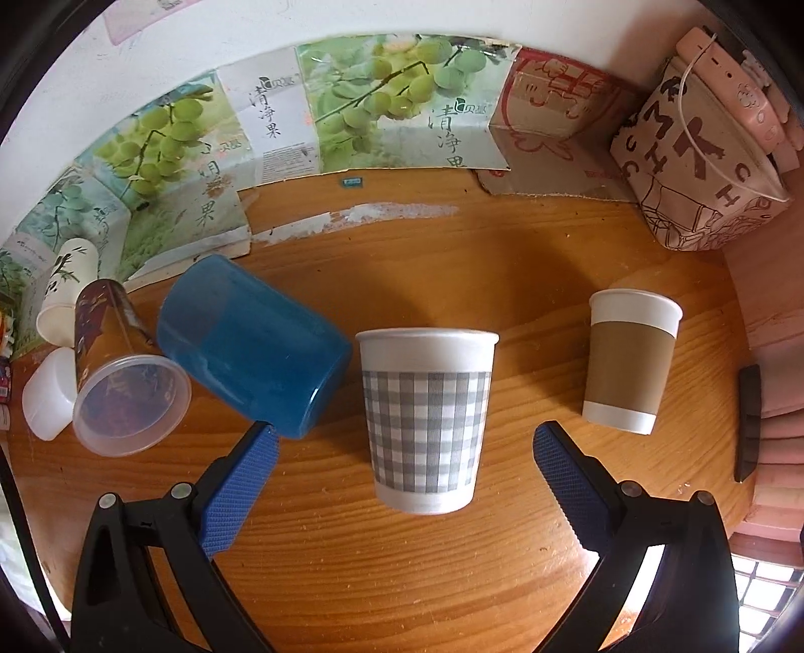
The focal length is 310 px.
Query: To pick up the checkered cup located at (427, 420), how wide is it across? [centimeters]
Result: about 5.6 cm
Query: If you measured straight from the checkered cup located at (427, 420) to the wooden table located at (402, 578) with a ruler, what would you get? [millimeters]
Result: about 133 mm
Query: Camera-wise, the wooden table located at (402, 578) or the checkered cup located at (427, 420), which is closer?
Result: the checkered cup
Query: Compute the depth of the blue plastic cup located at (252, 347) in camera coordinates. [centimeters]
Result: about 13.5 cm
